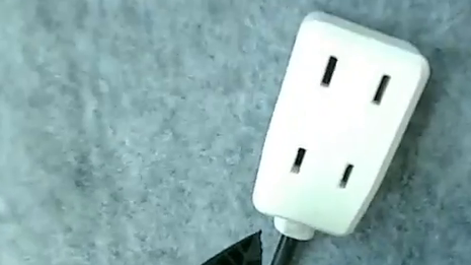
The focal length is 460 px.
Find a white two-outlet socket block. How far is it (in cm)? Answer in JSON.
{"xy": [340, 124], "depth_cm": 11.0}
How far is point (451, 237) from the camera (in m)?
0.136
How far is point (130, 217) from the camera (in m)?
0.142
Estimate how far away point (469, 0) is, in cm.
11.0
